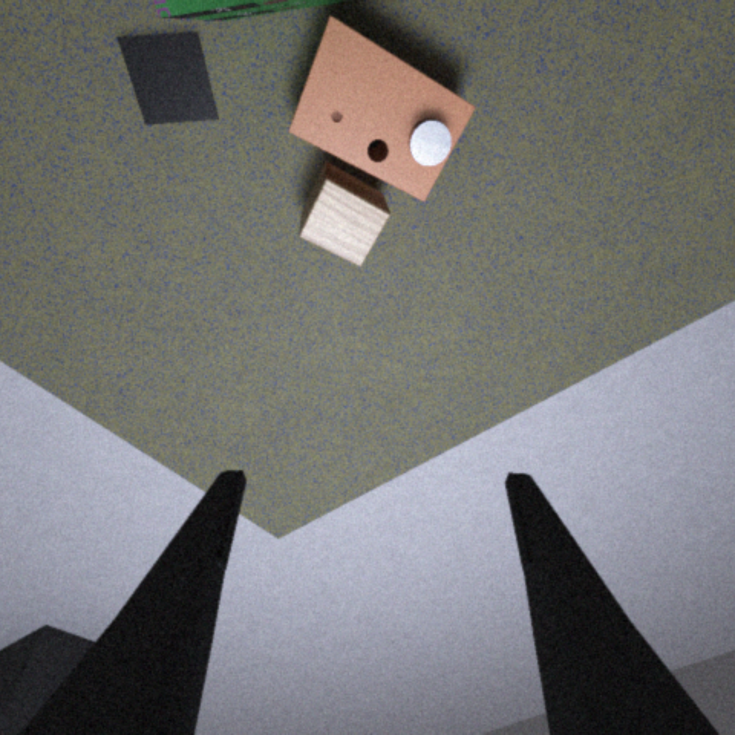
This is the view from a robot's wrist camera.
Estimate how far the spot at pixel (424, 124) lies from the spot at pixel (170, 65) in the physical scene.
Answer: 7.1 in.
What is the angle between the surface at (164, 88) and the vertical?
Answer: 90 deg.
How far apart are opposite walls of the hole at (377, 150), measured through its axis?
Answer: 0.6 in.
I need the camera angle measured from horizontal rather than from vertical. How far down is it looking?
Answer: 53 deg.
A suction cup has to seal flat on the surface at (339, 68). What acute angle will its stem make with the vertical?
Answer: 0 deg.
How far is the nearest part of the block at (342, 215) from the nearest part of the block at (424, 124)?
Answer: 0.6 in.
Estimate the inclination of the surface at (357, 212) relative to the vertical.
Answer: 90 deg.
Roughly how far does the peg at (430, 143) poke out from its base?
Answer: 0.5 in.
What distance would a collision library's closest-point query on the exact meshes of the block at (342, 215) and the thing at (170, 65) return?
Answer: 3.2 in.
